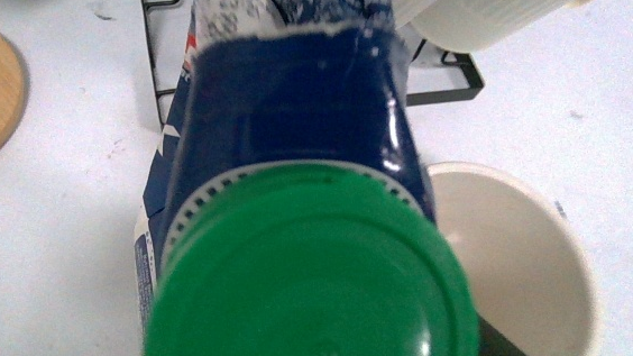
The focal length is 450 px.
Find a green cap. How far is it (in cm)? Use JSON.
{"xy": [314, 313], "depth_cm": 5.9}
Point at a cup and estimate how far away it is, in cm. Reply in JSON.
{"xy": [522, 256], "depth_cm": 20.7}
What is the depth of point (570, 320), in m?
0.186
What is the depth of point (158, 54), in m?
0.296
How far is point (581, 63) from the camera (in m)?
0.361
